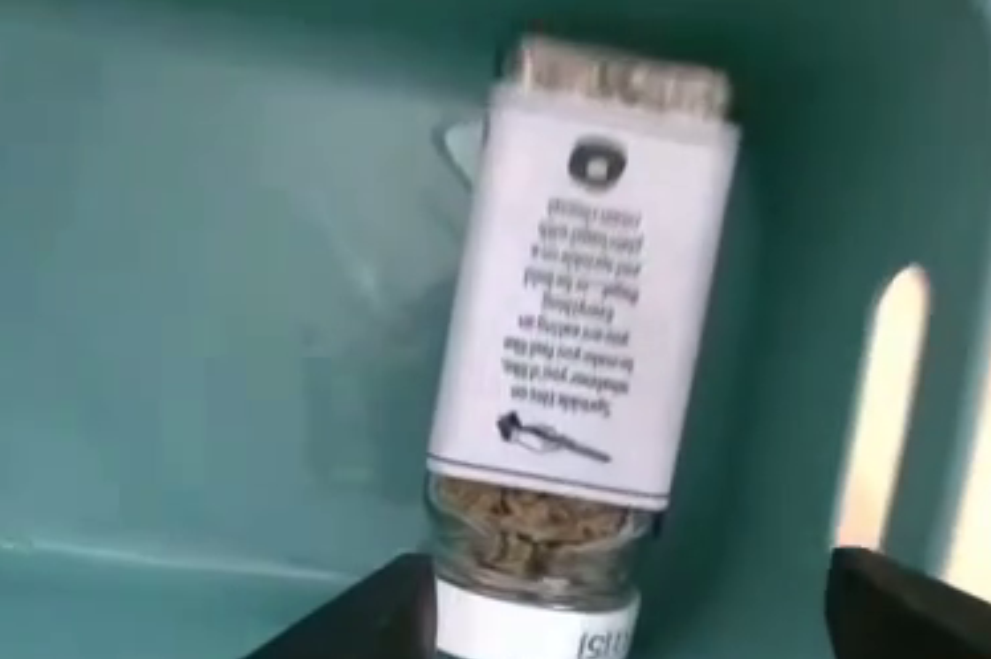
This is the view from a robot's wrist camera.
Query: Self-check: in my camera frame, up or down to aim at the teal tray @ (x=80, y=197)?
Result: up
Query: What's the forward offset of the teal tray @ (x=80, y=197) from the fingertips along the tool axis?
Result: 9.0 cm
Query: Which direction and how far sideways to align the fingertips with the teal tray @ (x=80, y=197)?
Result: left by 10.8 cm
